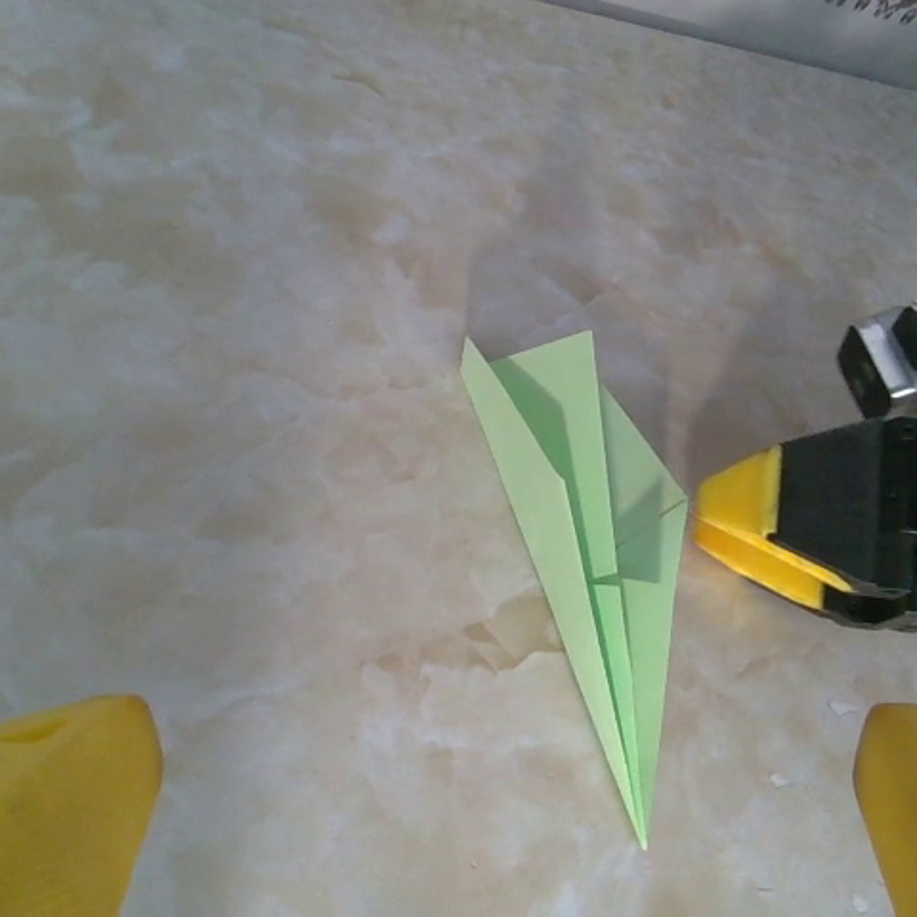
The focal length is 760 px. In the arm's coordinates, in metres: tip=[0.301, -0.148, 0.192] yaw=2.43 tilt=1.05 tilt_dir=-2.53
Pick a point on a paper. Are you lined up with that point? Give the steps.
Paper: at (600, 511)
Where the gripper would land if lowered vertically: (280, 845)
Error right in the image ≈ 0.098 m
Error up in the image ≈ 0.118 m
Image right, in the arm's axes = (cos(yaw), sin(yaw)) = (cos(2.43), sin(2.43)) = (-0.757, 0.653)
Image up, in the arm's axes = (-sin(yaw), cos(yaw)) = (-0.653, -0.757)
Move = error right × image right + error up × image up = 0.098 × (-0.757, 0.653) + 0.118 × (-0.653, -0.757) = (-0.151, -0.025) m
Target = tip + move = (0.301, -0.148) + (-0.151, -0.025) = (0.150, -0.173) m
Distance to move = √((-0.151)² + (-0.025)²) = 0.153 m
Lined up (within 0.02 m)? 0.153 ≥ 0.02, so no
